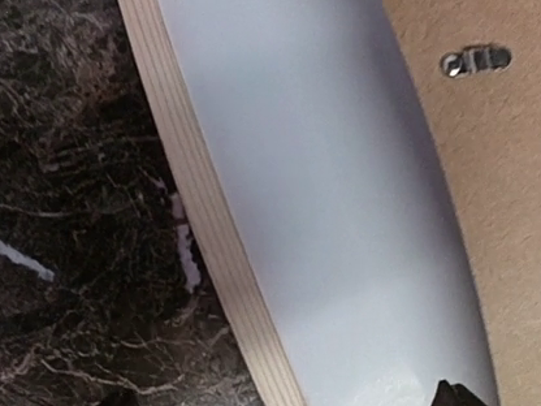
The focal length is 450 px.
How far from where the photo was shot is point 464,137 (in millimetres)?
139

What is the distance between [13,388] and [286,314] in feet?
0.378

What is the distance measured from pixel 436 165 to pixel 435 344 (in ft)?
0.259

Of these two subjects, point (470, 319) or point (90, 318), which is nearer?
point (90, 318)

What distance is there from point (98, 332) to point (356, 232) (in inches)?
4.30

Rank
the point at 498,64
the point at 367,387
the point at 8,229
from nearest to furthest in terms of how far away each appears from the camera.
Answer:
the point at 498,64, the point at 8,229, the point at 367,387

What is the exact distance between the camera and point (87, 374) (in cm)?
15.5

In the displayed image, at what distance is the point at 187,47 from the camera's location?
0.555ft

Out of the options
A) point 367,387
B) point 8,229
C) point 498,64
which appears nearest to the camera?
point 498,64

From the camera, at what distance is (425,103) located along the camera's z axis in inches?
5.61

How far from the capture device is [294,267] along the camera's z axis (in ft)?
0.566

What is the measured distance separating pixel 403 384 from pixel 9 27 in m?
0.227

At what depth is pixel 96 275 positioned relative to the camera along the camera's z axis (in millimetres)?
158

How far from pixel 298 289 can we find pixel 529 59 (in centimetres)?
12.0

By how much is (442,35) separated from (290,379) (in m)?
0.139

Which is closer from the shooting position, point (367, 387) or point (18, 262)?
point (18, 262)

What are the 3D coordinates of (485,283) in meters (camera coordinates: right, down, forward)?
(0.076, 0.029, 0.143)

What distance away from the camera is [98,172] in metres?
0.160

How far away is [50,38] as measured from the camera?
0.519ft

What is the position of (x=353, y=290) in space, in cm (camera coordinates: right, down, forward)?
(3.3, 3.6, 17.6)

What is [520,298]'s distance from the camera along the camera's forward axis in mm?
134

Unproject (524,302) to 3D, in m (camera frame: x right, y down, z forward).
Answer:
(0.086, 0.035, 0.133)

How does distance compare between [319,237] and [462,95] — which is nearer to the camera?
[462,95]
